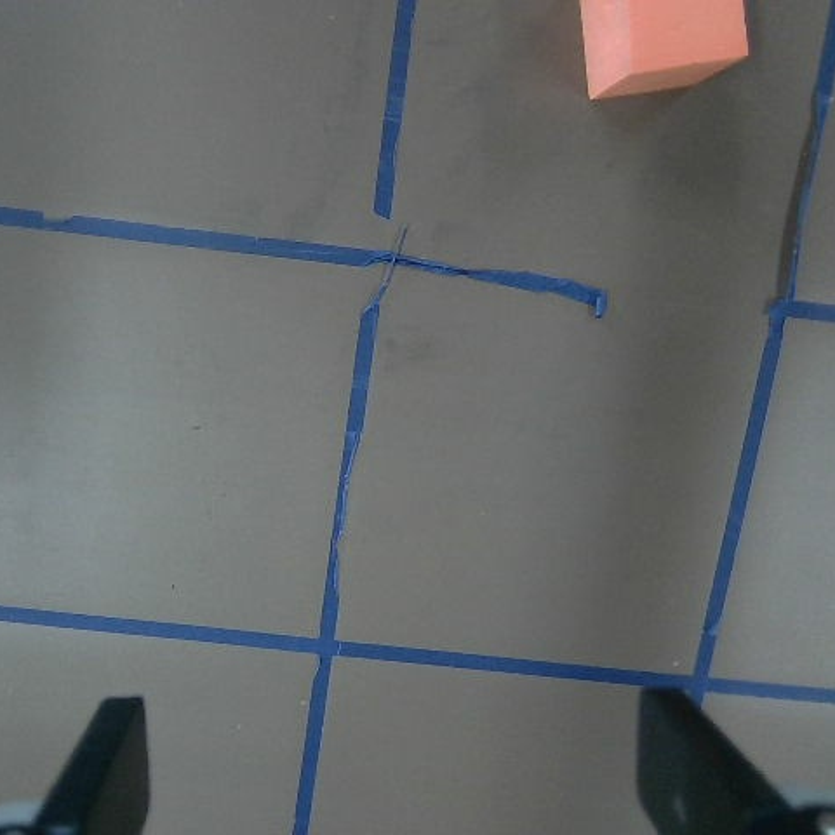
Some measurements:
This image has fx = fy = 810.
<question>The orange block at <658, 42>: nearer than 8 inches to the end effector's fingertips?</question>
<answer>no</answer>
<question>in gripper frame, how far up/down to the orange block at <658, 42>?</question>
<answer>up by 8.5 inches</answer>
